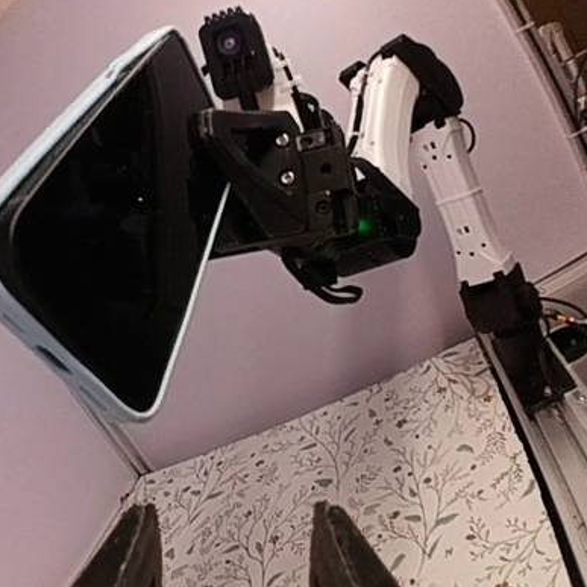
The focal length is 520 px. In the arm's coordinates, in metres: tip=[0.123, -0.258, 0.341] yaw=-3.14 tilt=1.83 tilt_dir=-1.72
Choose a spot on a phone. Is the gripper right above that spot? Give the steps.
Phone: pixel (84, 249)
Spot straight below the gripper: below the image
Offset right in the image ≈ -0.007 m
Offset up in the image ≈ 0.042 m
Image right, in the arm's axes = (cos(yaw), sin(yaw)) = (cos(-3.14), sin(-3.14)) = (-1.000, -0.002)
Image up, in the arm's axes = (-sin(yaw), cos(yaw)) = (0.002, -1.000)
Move = offset right × image right + offset up × image up = -0.007 × (-1.000, -0.002) + 0.042 × (0.002, -1.000) = (0.007, -0.042) m
New position = tip + move = (0.123, -0.258) + (0.007, -0.042) = (0.130, -0.300) m
Length of the move = √(0.007² + (-0.042)²) = 0.043 m
Lined up (within 0.02 m)? 0.043 ≥ 0.02, so no
